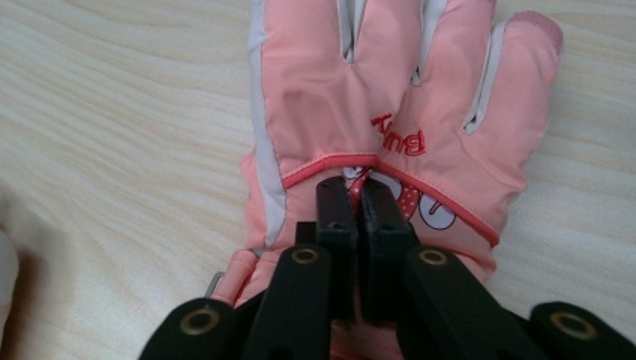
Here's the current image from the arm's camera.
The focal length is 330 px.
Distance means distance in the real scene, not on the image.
spatial distance point column 408, row 29 to point column 180, row 185: 0.115 meters
distance from point column 123, row 269 to point column 15, row 257: 0.048 meters
camera range to point column 15, row 257: 0.143 meters
distant one of point column 123, row 269, point column 389, row 128: Point column 123, row 269
additional distance point column 101, row 68 beyond point column 180, row 185: 0.033 meters
point column 503, row 80 depth value: 0.095 meters
camera depth of point column 408, row 29: 0.099 meters
3D distance between point column 503, row 80 and point column 389, row 128: 0.035 meters
